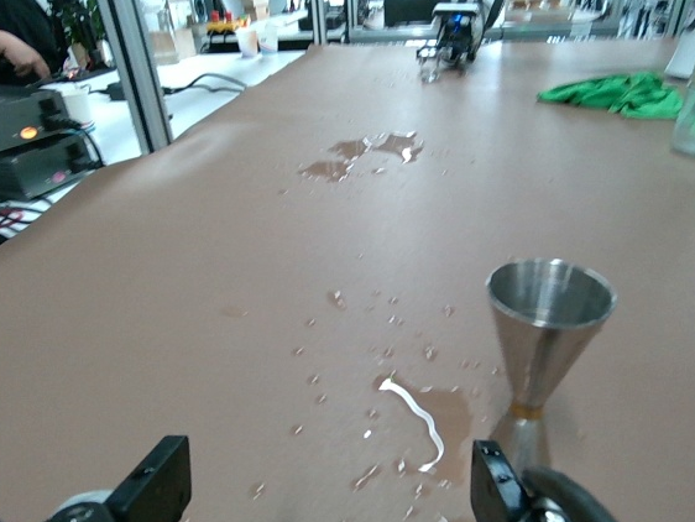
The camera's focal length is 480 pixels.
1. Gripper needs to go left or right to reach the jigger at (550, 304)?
Right.
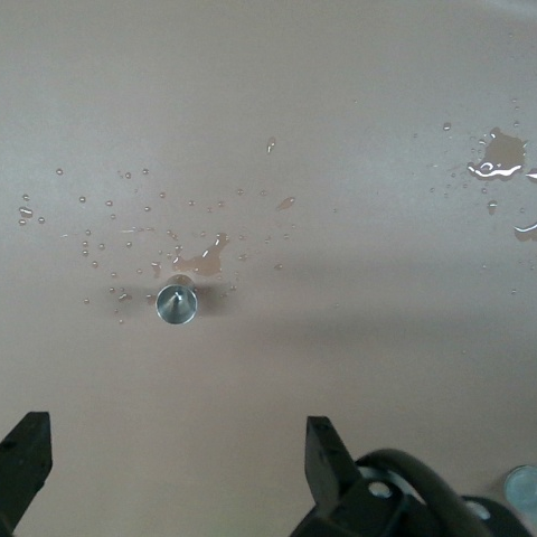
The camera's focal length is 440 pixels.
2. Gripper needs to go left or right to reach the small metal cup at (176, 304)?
Left.
